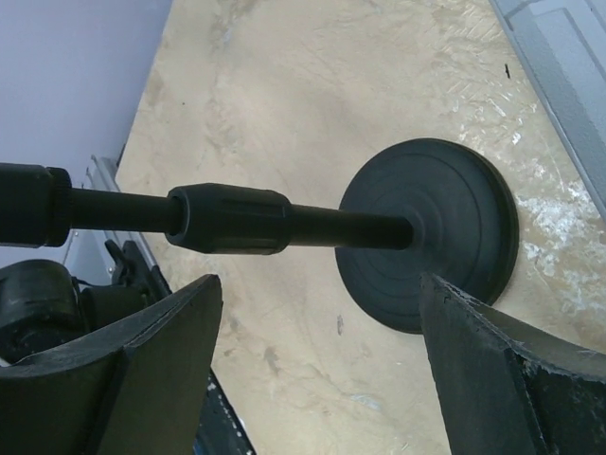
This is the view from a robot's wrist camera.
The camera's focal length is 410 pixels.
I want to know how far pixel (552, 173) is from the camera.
Approximately 18.7cm
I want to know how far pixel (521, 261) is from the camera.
Approximately 19.4cm
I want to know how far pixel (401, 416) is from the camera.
Approximately 23.4cm
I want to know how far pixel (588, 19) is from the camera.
Approximately 13.9cm
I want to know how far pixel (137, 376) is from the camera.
Approximately 8.2cm
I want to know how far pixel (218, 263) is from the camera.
Approximately 38.6cm
